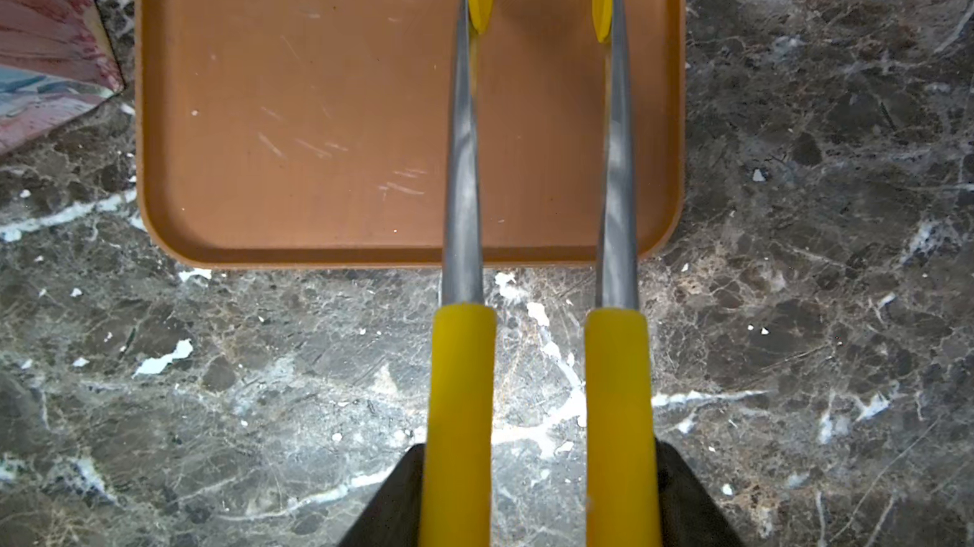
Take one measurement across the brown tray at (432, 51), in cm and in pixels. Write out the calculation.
Actual size ~ 27.7 cm
Edges: (137, 51), (684, 51)
Apparent size = 684 - 137 = 547 px
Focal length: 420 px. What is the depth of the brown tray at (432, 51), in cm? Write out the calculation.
Depth = focal length * actual size / apparent size = 420 * 27.7 / 547 = 21.3 cm
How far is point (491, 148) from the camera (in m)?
0.220
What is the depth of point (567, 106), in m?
0.221
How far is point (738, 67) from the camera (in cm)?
22.8
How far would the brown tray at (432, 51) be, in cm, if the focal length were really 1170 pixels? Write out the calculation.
Depth = focal length * actual size / apparent size = 1170 * 27.7 / 547 = 59.2 cm
